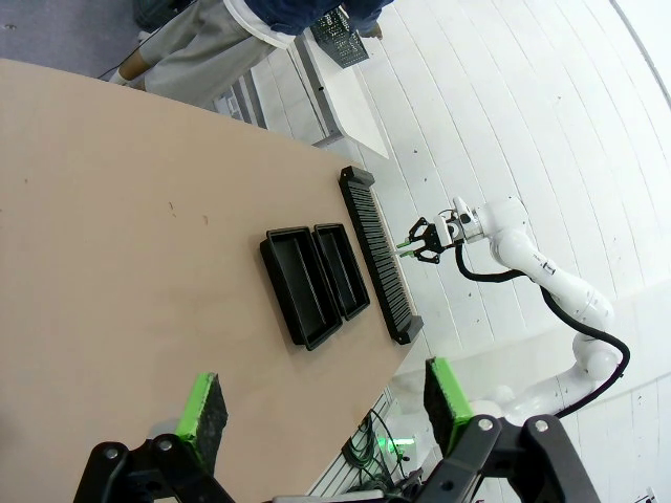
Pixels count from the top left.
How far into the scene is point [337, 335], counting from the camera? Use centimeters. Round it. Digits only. 70
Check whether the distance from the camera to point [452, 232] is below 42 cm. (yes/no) No
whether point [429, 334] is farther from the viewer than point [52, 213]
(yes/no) Yes
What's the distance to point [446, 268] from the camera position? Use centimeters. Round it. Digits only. 206
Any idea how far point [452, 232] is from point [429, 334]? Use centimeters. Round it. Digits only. 136
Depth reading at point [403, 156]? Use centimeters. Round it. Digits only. 209
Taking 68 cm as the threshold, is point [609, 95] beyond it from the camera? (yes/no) Yes
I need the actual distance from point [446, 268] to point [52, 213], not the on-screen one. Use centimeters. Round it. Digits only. 200
